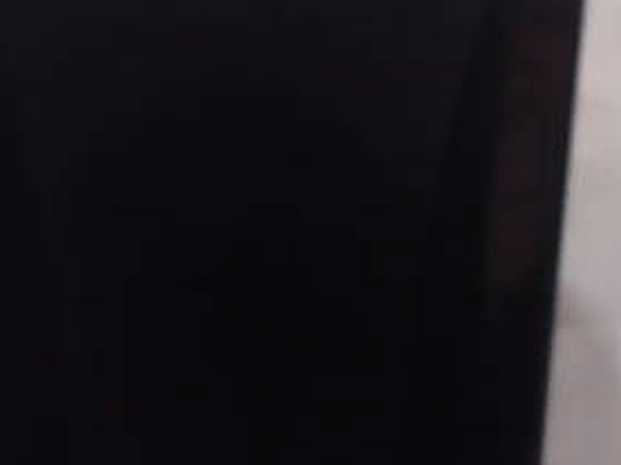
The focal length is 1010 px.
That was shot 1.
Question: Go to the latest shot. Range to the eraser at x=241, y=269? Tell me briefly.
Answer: Roughly 3.3in from the viewpoint.

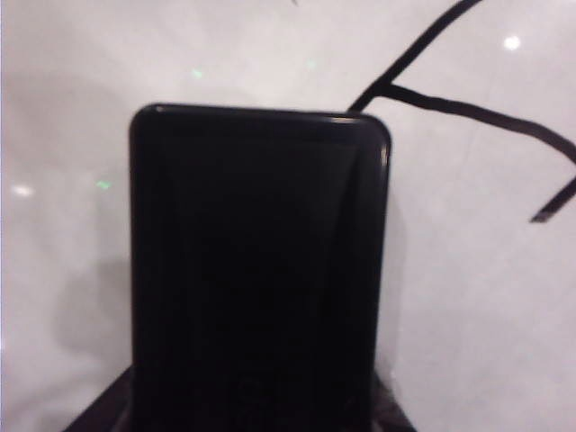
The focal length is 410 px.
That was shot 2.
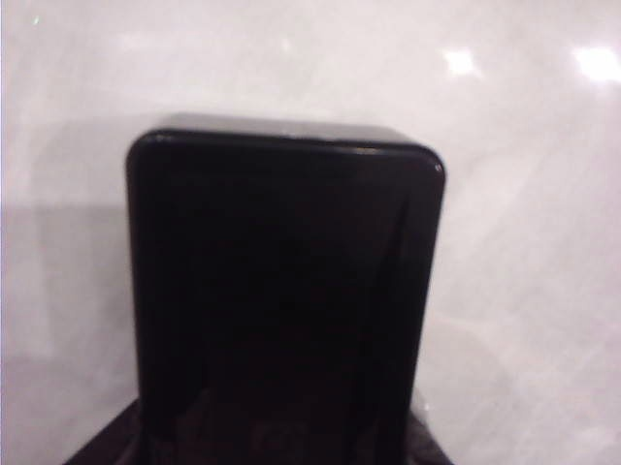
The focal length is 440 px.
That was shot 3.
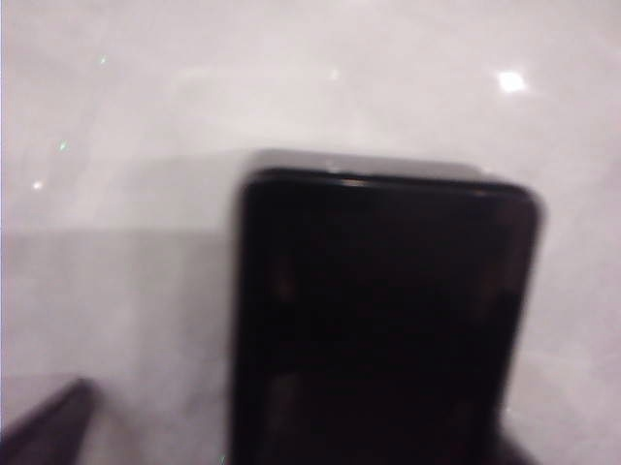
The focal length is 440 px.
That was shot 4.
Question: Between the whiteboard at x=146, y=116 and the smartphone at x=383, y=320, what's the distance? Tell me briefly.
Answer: Around 2.4in, point to point.

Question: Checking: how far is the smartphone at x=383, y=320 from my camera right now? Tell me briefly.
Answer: It's roughly 3.6in from the lens.

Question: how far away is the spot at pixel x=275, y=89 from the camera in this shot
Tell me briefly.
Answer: I'd estimate 3.1in.

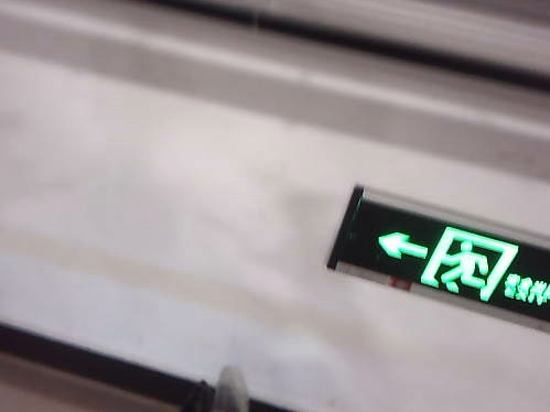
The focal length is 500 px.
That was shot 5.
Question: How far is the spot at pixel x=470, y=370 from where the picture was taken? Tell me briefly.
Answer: The spot at pixel x=470, y=370 sits about 33.2in away.

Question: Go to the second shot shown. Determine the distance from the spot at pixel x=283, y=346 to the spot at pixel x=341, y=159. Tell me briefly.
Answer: The distance is about 1.6in.

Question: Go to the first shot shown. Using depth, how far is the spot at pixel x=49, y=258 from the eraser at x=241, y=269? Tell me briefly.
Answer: Straight line: 0.6in.

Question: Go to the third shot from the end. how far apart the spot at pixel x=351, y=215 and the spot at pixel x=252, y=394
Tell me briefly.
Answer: Around 1.6in, point to point.

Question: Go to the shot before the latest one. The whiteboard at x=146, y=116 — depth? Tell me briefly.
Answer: Close to 3.1in.

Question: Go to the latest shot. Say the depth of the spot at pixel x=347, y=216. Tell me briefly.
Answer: The camera is 28.4in from the spot at pixel x=347, y=216.

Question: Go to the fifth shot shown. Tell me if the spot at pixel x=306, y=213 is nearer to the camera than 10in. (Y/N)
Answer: N

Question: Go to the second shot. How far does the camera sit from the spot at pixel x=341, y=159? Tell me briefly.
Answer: I'd say 3.1in.

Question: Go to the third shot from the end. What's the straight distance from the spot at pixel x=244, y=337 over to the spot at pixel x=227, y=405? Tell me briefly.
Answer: That's roughly 0.6in.

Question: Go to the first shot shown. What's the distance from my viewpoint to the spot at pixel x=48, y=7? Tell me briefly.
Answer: Close to 3.1in.

